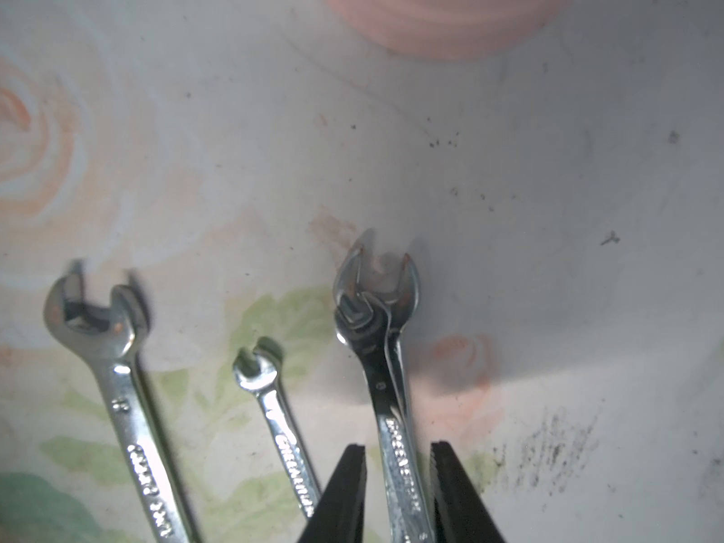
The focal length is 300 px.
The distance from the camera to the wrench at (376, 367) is 4 inches.
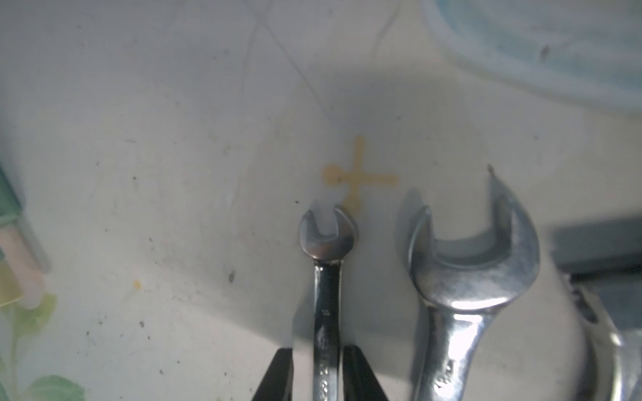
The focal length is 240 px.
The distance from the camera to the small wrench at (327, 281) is 3 inches.
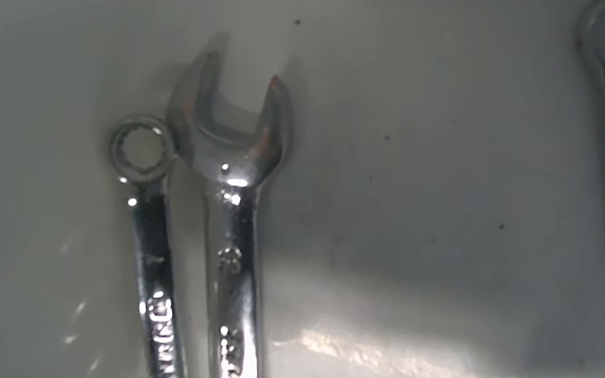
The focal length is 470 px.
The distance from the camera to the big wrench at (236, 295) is 5 inches.
